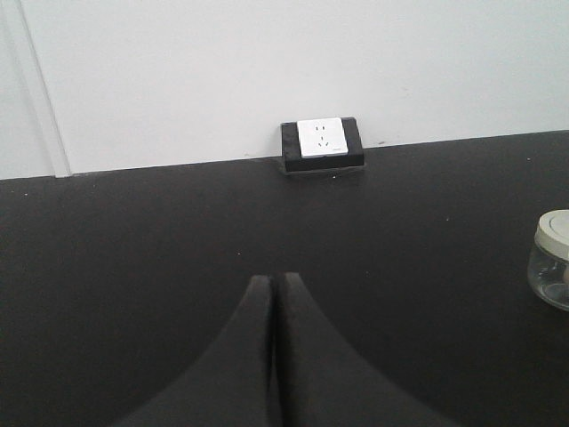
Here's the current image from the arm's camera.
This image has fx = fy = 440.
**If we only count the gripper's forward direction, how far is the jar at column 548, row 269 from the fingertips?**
about 0.262 m

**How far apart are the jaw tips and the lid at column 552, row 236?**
about 0.391 m

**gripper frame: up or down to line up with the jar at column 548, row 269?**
down

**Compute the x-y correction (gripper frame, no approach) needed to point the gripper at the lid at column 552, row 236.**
0.263 m right, 0.119 m down

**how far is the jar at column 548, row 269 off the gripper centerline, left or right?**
0.267 m right

